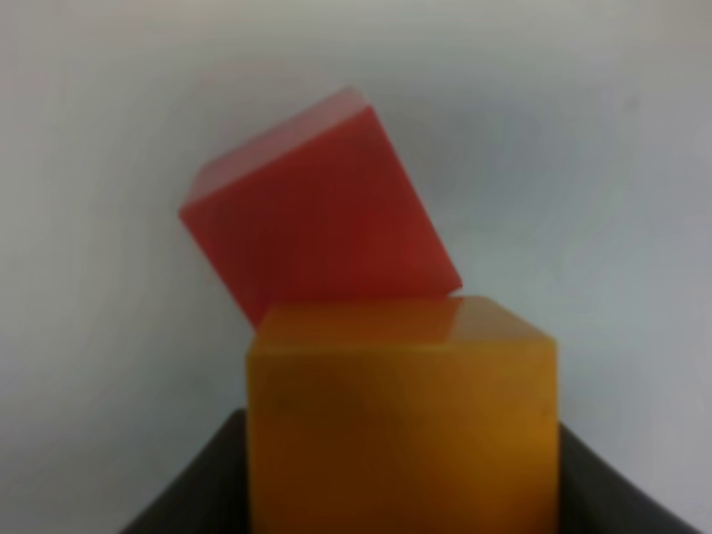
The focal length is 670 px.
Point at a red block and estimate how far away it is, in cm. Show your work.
Pixel: (309, 214)
Edges: (223, 280), (409, 184)
Size in the image = √((409 − 223)² + (280 − 184)²) = 209 px
True size ≈ 4.0 cm
Depth = focal length × true size / size in the image = 670 × 4.0 / 209 = 12.8 cm
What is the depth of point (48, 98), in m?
0.15
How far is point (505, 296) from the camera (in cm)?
18.0
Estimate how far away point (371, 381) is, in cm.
9.9
